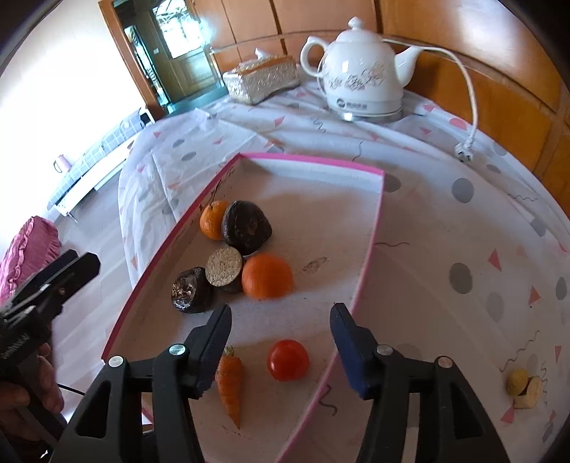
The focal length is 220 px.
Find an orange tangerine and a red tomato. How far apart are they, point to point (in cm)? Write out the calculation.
Orange tangerine: pixel (267, 276), depth ≈ 15.9 cm
Red tomato: pixel (288, 360), depth ≈ 13.1 cm
Gap in the image plane ≈ 5.5 cm
Depth gap = 15.9 - 13.1 = 2.8 cm
Distance = √(gap in the image plane² + depth gap²) = √(5.5² + 2.8²) = 6.2 cm
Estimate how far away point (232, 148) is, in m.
0.343
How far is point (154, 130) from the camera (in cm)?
49.0
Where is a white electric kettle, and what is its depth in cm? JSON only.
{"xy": [360, 71], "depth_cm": 24.2}
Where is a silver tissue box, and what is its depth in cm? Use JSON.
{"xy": [264, 78], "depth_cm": 42.1}
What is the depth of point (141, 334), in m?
0.186
